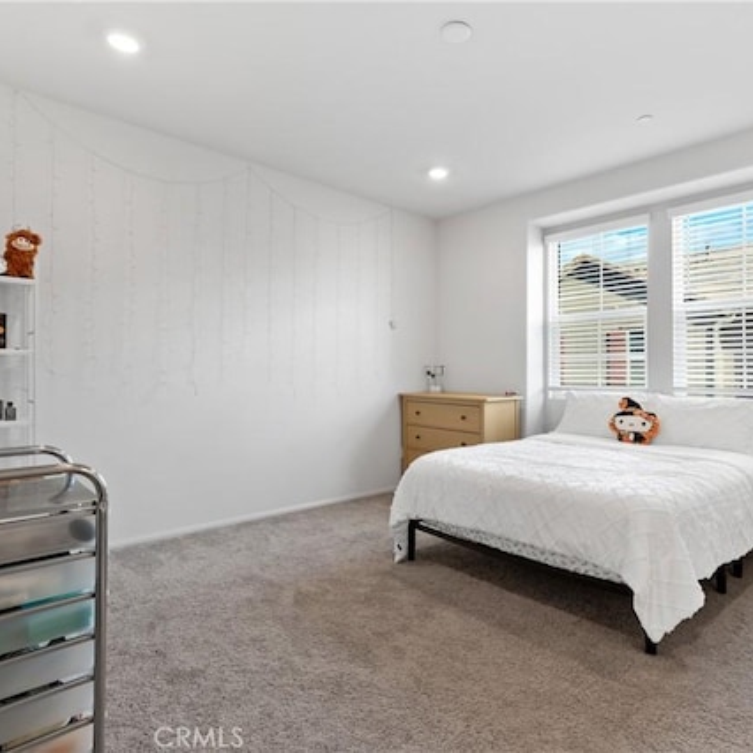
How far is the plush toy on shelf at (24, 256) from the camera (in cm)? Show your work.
Opposite edges: (22, 228), (22, 278)
Actual span: about 25.4 cm
Span in pixels = 278 - 228 = 50 px
Focal length: about 530 px
Distance = focal length * actual span / span in pixels = 530 * 25.4 / 50 = 269.2 cm
